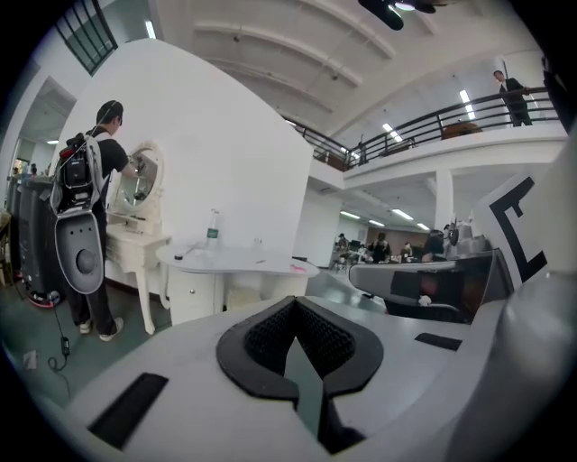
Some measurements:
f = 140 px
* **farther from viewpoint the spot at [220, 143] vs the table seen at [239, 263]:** spot at [220, 143]
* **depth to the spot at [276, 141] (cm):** 119.7
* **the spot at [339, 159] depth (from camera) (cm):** 313.5
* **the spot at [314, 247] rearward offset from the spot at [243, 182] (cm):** 294.8
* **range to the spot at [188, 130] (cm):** 90.0
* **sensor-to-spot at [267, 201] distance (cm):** 126.8
